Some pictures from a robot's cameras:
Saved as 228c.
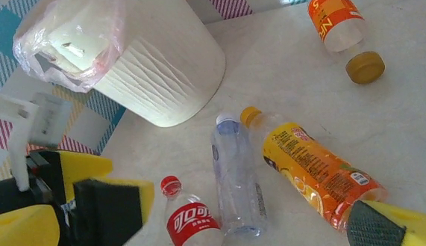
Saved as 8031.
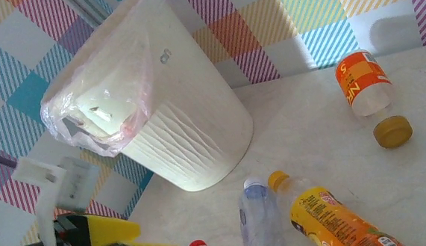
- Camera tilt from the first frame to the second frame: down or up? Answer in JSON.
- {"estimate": "up"}
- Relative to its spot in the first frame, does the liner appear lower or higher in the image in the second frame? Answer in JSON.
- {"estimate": "lower"}
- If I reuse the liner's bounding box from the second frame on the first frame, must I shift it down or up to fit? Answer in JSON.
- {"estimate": "up"}
